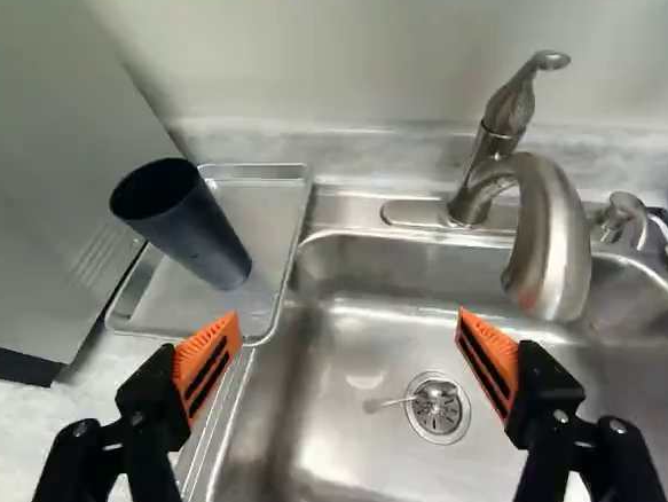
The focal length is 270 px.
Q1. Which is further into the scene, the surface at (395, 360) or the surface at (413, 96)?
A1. the surface at (395, 360)

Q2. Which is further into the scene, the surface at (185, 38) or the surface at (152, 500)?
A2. the surface at (185, 38)

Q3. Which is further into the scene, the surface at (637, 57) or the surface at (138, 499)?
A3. the surface at (637, 57)

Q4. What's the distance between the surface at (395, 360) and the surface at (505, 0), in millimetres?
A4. 545 millimeters

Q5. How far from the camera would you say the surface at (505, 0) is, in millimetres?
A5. 290 millimeters

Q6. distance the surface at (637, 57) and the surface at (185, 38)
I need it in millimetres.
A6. 583 millimeters

